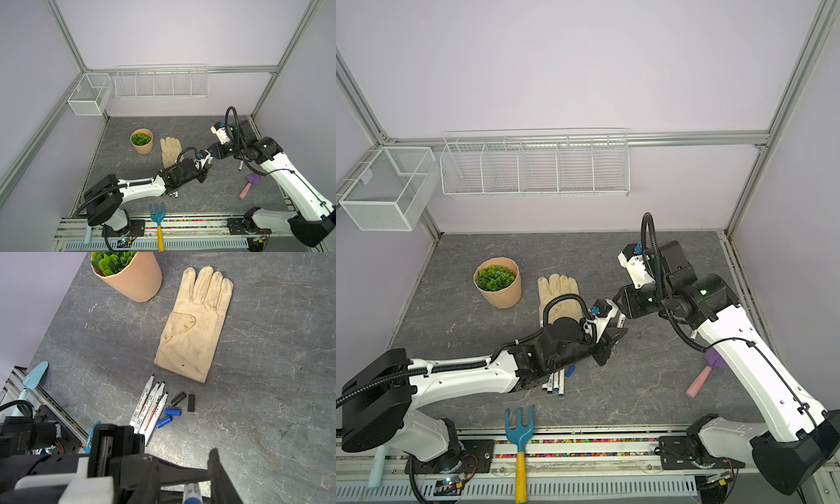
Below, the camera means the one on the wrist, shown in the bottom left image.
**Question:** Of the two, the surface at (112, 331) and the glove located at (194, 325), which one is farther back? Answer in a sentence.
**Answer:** In this photo, of the surface at (112, 331) and the glove located at (194, 325), the more distant one is the surface at (112, 331).

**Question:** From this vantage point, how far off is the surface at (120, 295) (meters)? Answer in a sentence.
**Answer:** In this image, the depth of the surface at (120, 295) is roughly 0.525 meters.

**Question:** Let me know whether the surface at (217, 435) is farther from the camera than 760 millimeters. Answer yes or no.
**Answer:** no

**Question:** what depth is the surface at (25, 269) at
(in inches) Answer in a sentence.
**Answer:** The range from the camera to the surface at (25, 269) is 22.3 inches.

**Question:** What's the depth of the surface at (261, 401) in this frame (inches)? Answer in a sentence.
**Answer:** Looking through the camera, the surface at (261, 401) is about 12.6 inches away.

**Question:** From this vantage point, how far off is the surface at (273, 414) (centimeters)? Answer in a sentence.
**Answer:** From the lens, the surface at (273, 414) is about 30.8 centimeters away.

